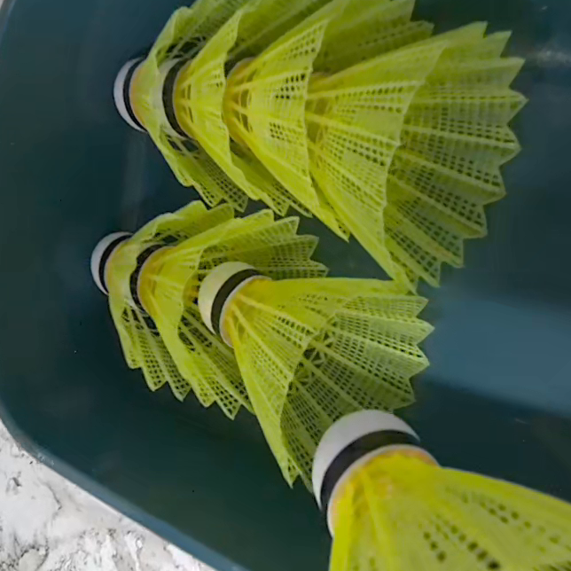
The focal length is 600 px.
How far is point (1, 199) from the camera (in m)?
0.217
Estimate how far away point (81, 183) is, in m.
0.237
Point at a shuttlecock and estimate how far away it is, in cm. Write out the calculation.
Pixel: (326, 337)
Endpoints: (242, 380), (406, 294)
Apparent size = √((406 - 242)² + (380 - 294)²) = 185 px
Actual size ≈ 5.4 cm
Distance = focal length · actual size / apparent size = 600 · 5.4 / 185 = 17.5 cm
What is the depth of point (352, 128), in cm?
15.3
